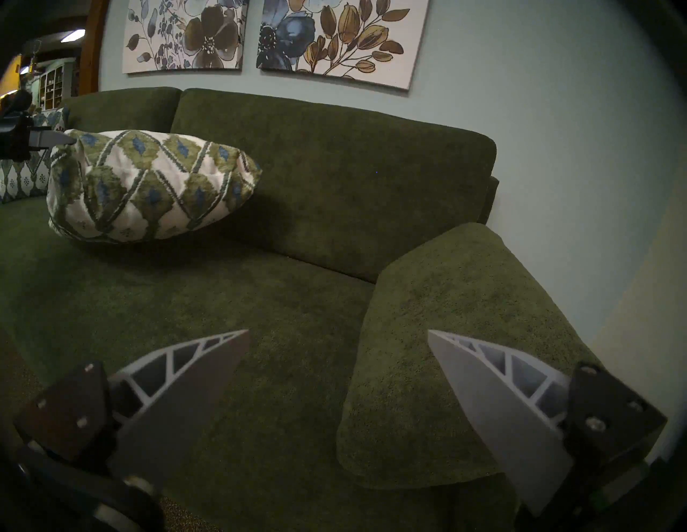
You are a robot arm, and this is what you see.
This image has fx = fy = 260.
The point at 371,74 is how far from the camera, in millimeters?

I'd say 865 mm.

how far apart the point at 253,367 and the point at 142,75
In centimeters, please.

My estimate is 162.1 cm.

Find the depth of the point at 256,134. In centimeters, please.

The camera is 71.2 cm from the point at 256,134.

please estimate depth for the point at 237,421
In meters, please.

Close to 0.333 m.

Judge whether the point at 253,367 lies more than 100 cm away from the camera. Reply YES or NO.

NO

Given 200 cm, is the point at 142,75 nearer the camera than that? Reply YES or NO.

YES

